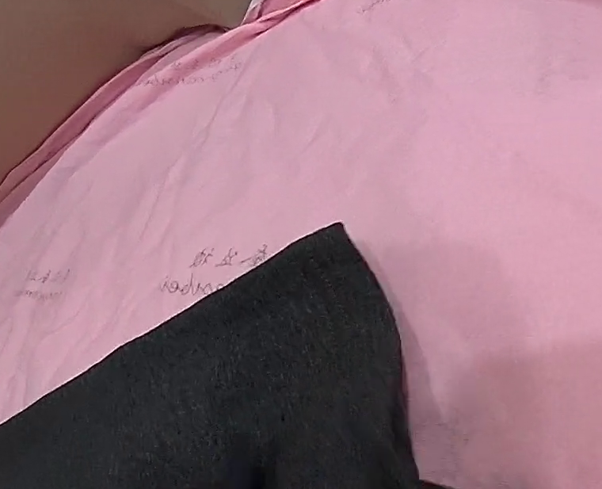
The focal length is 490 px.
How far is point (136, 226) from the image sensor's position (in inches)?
11.50

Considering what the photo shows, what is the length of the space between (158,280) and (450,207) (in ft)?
0.48

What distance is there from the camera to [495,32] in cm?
23.0

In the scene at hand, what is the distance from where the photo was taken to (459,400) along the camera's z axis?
0.394 feet

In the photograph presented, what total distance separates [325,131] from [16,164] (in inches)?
16.75

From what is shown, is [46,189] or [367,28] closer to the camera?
[367,28]

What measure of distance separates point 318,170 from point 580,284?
132 mm

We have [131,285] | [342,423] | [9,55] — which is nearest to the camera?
[342,423]

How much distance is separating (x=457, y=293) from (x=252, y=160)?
0.15 m

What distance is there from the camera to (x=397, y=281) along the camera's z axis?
0.16 m

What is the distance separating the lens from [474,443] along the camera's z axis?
110 millimetres

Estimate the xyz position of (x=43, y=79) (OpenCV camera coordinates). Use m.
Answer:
(-0.261, -0.178, 0.432)

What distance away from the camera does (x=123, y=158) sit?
1.242 ft

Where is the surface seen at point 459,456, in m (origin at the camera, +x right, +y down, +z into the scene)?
(0.040, 0.052, 0.109)

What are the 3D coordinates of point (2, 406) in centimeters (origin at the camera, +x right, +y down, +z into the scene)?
(-19.5, 9.6, 26.0)

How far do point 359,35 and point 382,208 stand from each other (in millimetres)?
165

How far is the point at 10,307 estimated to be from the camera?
0.35 meters

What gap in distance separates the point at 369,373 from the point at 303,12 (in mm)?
334

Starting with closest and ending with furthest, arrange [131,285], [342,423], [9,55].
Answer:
[342,423] < [131,285] < [9,55]

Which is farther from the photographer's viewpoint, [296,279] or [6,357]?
[6,357]

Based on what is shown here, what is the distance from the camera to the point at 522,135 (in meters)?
0.18

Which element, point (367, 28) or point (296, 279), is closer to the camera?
point (296, 279)

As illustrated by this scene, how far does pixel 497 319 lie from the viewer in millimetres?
131
